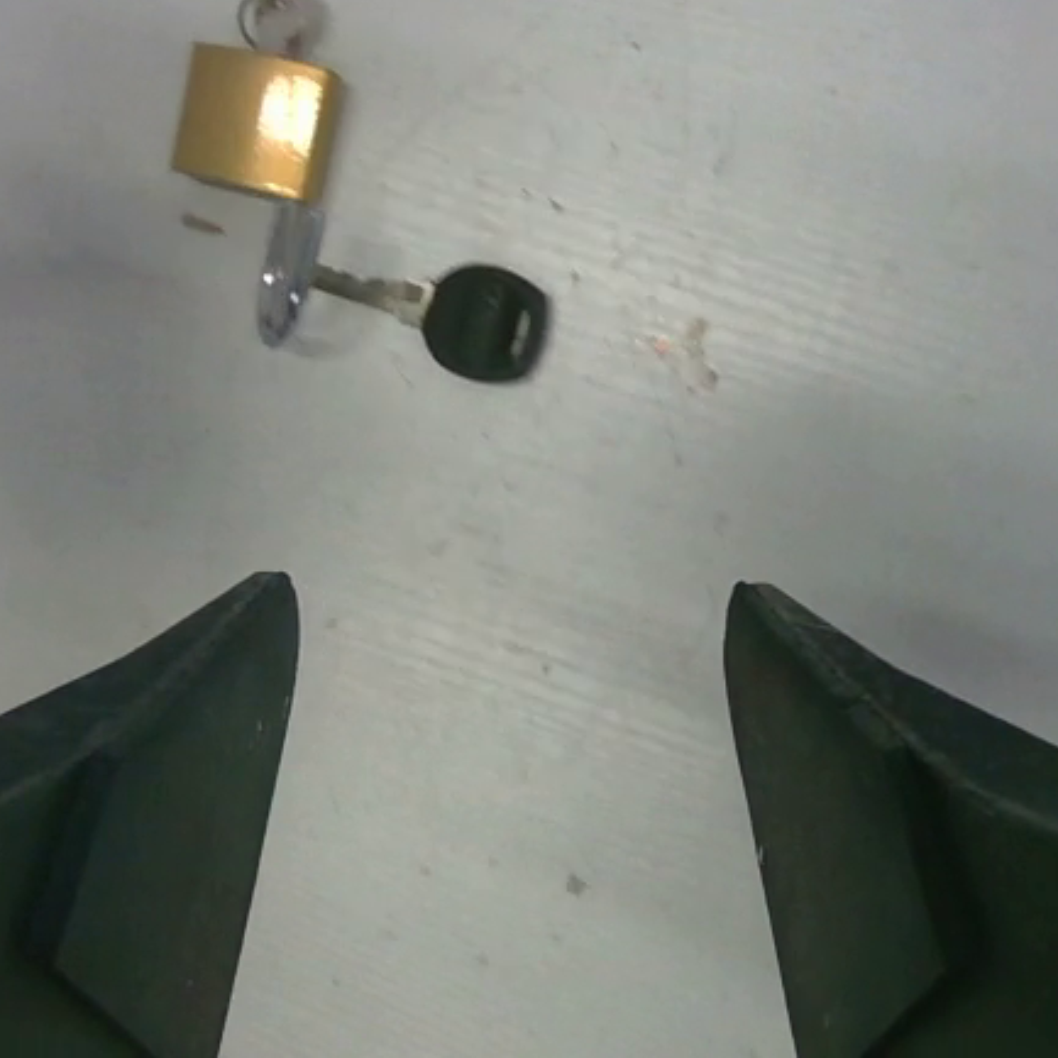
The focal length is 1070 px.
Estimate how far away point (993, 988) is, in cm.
6.6
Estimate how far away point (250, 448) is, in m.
0.264
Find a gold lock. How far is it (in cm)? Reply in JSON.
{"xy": [260, 98], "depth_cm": 24.5}
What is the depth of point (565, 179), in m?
0.243
